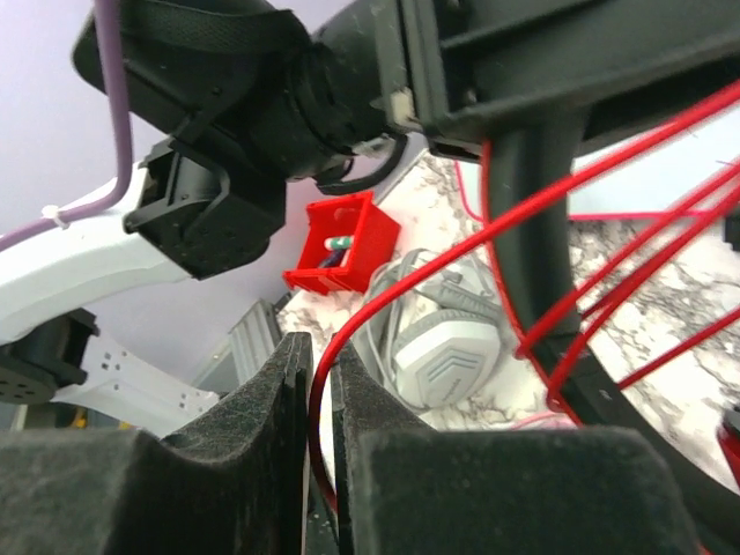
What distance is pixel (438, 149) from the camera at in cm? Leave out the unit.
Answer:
16.6
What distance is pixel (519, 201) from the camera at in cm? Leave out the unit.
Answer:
15.4
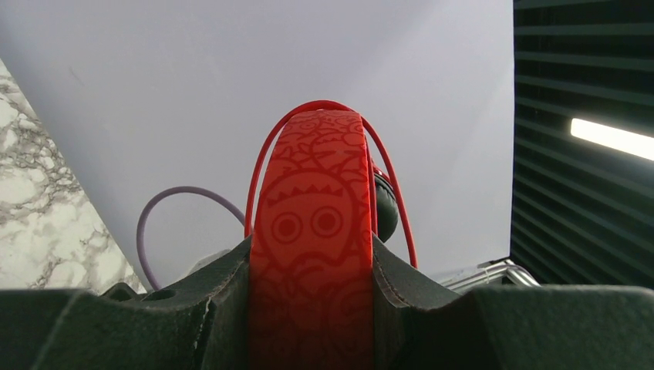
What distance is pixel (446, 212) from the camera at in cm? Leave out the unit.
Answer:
86.1
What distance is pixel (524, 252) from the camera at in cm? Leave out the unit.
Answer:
271.3
